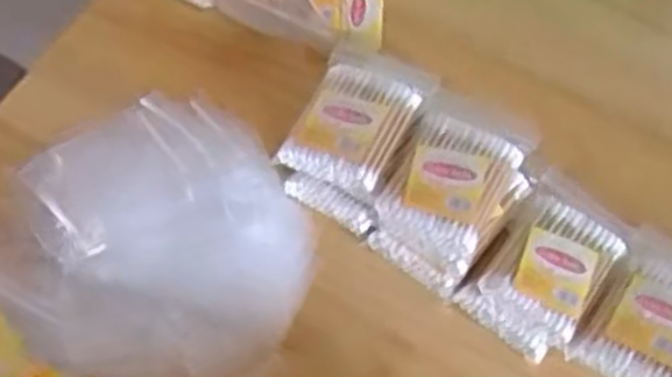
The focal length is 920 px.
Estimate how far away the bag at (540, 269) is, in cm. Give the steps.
Edges: (594, 203), (500, 340)
Actual size ≈ 9.3 cm
Size in pixels = √((594 − 500)² + (340 − 203)²) = 166 px
Depth = focal length × actual size / size in pixels = 920 × 9.3 / 166 = 51.5 cm
